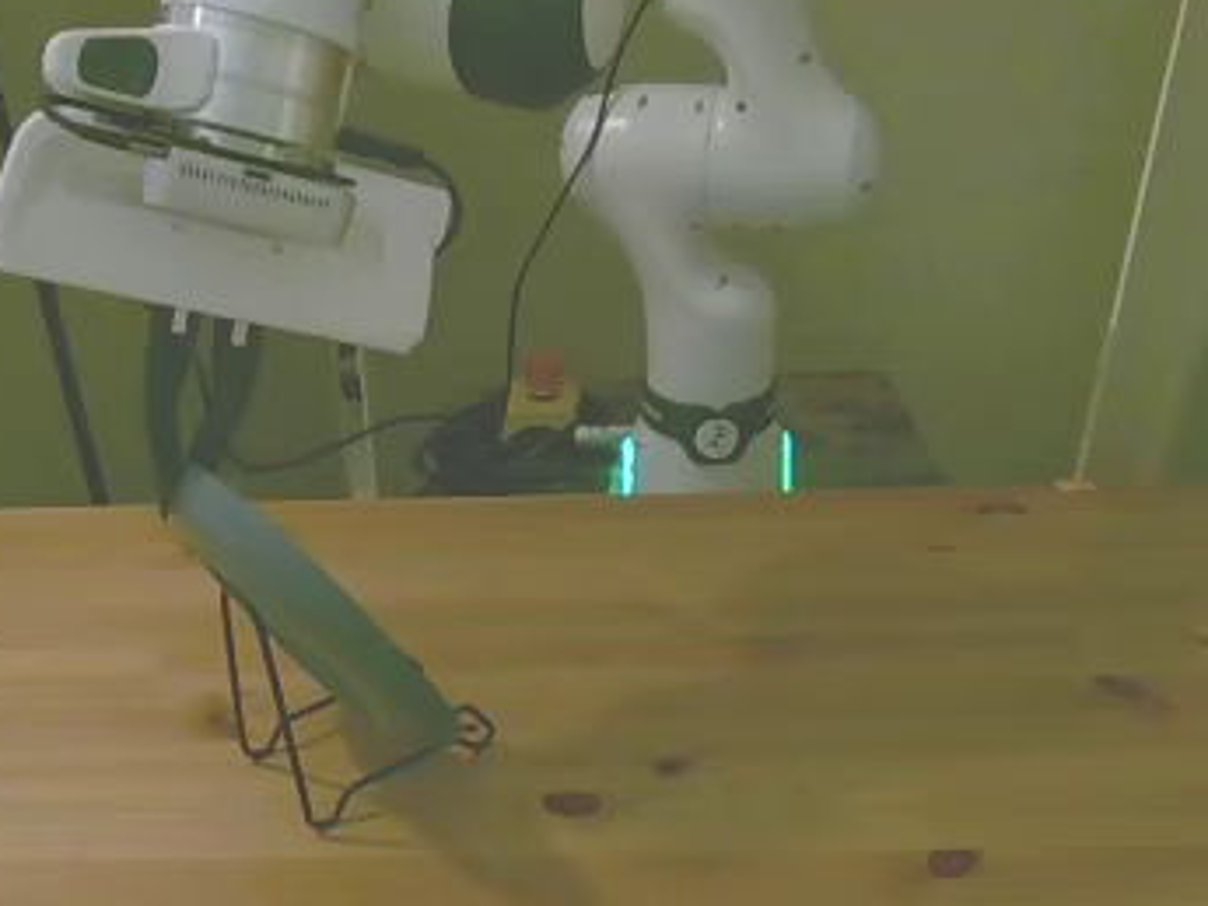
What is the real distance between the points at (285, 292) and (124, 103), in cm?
10.3
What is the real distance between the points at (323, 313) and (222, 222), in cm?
6.0
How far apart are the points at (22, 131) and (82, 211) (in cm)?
3.9
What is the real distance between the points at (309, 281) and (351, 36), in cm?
10.6
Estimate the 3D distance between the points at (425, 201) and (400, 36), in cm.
7.9
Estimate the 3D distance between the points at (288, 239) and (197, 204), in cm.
4.2
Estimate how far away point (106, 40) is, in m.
0.552
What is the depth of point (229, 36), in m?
0.559
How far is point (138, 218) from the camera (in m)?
0.589
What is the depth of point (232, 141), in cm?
58.0
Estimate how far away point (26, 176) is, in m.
0.568
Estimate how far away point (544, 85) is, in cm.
62.7
